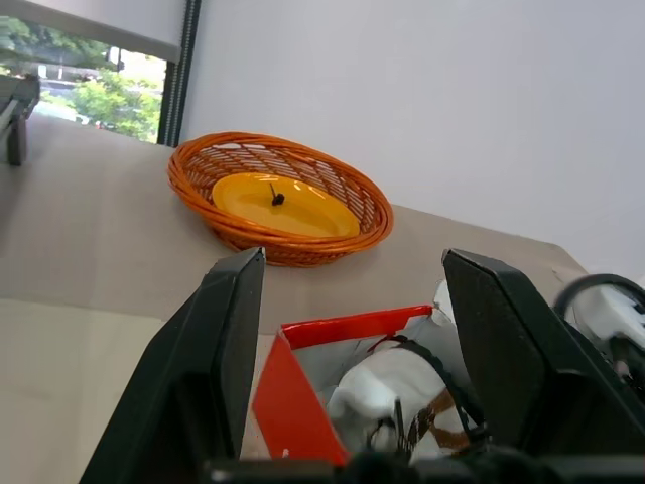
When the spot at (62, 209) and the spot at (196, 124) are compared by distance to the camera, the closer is the spot at (62, 209).
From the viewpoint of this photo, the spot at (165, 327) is 3 inches away.
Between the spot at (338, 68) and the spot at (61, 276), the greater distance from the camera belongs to the spot at (338, 68).
